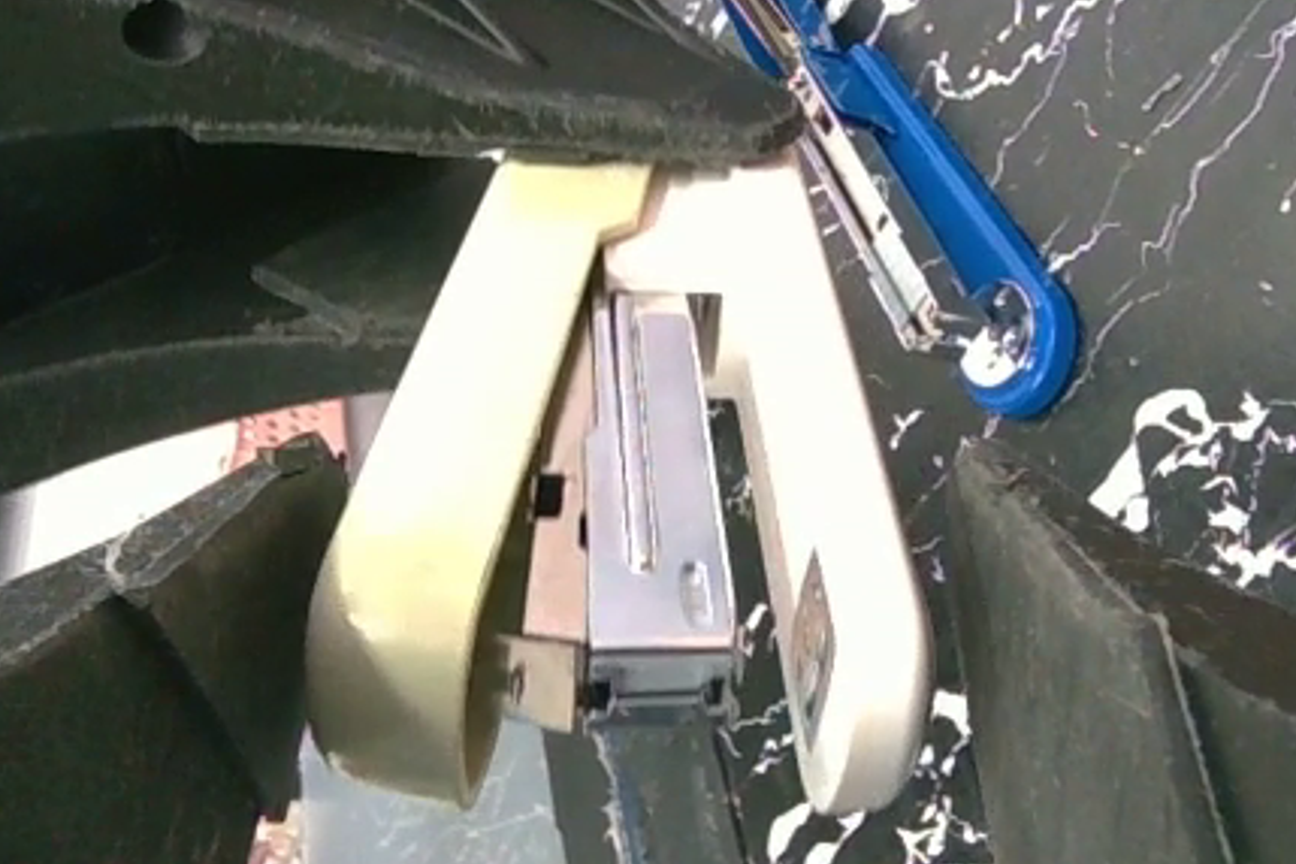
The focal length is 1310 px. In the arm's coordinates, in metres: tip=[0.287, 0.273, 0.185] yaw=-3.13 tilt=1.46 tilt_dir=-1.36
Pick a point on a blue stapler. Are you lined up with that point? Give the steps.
Blue stapler: pixel (1010, 336)
Where the gripper would land, going straight down: (637, 461)
Gap right in the picture ≈ -0.096 m (measured parallel to the ground, though from here the point appears right of the landing spot)
Gap up in the picture ≈ 0.092 m
Picture right, in the arm's axes = (cos(yaw), sin(yaw)) = (cos(-3.13), sin(-3.13)) = (-1.000, -0.012)
Picture up, in the arm's axes = (-sin(yaw), cos(yaw)) = (0.012, -1.000)
Move = gap right × picture right + gap up × picture up = -0.096 × (-1.000, -0.012) + 0.092 × (0.012, -1.000) = (0.097, -0.091) m
Goal = tip + move = (0.287, 0.273) + (0.097, -0.091) = (0.384, 0.182) m
Distance to move = √(0.097² + (-0.091)²) = 0.133 m
Lined up (within 0.02 m)? 0.133 ≥ 0.02, so no
